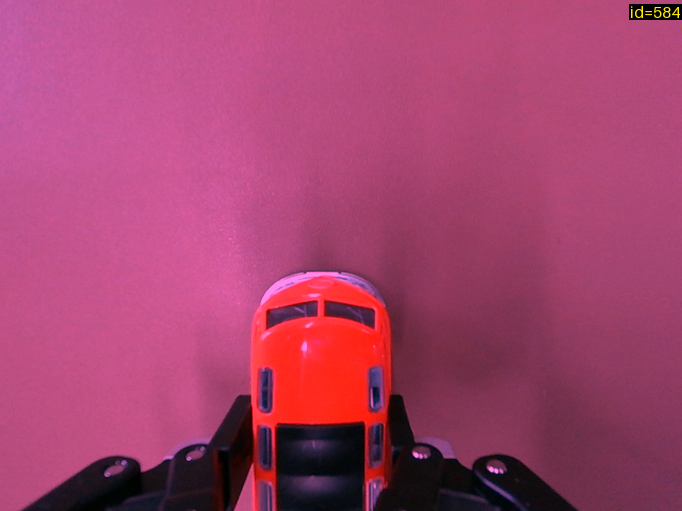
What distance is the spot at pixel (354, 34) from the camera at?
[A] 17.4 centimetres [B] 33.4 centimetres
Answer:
A
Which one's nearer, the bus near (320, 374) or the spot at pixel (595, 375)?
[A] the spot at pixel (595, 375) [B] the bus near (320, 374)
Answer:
B
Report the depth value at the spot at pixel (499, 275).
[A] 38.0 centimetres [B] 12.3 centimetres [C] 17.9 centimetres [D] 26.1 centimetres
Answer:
C
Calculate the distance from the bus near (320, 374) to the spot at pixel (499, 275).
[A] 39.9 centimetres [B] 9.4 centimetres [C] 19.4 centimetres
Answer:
B
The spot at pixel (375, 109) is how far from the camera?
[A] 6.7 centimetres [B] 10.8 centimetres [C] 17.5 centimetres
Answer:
C
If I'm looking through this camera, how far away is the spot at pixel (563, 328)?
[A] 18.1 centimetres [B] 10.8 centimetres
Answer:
A
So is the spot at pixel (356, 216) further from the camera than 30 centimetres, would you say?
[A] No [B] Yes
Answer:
A
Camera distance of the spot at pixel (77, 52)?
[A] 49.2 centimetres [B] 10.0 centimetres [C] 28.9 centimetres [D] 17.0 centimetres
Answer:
D
